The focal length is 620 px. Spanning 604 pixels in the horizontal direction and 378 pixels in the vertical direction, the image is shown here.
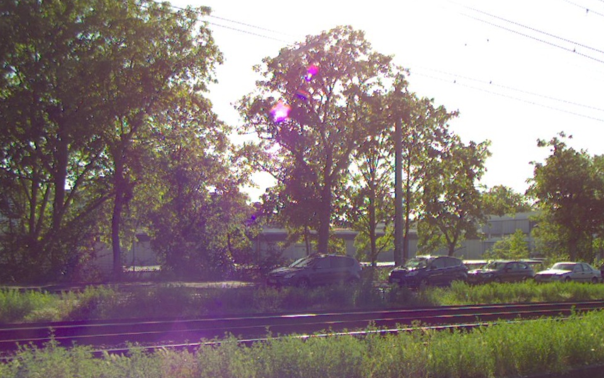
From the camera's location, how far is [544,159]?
1909 inches

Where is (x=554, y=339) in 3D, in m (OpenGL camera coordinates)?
(3.08, -1.79, -7.85)

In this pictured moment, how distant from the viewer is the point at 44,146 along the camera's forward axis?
32818 millimetres

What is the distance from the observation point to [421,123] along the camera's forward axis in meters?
41.9

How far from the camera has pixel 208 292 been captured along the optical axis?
1412cm

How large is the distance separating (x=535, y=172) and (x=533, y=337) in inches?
1695

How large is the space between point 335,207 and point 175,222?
10094 millimetres

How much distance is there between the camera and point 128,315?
1144 cm

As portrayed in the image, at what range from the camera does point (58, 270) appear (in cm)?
2524

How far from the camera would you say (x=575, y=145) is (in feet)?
155

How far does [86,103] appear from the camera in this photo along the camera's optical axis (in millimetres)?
22769

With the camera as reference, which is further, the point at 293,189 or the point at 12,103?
the point at 293,189

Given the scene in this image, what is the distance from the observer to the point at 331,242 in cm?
3970

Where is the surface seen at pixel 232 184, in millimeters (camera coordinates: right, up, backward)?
(-4330, 279, -37977)

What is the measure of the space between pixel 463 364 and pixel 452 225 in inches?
1584

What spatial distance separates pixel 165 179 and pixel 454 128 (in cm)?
1740

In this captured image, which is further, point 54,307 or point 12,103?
point 12,103

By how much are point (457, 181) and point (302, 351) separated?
35.6 metres

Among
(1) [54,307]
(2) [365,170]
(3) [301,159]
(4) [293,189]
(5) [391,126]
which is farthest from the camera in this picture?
(2) [365,170]

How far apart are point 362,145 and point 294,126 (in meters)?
7.37

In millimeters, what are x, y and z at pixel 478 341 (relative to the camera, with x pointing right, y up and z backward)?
(1931, -1626, -6954)

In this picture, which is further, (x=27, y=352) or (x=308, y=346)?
(x=27, y=352)

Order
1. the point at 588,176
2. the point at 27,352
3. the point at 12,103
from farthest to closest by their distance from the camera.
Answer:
the point at 588,176 > the point at 12,103 > the point at 27,352
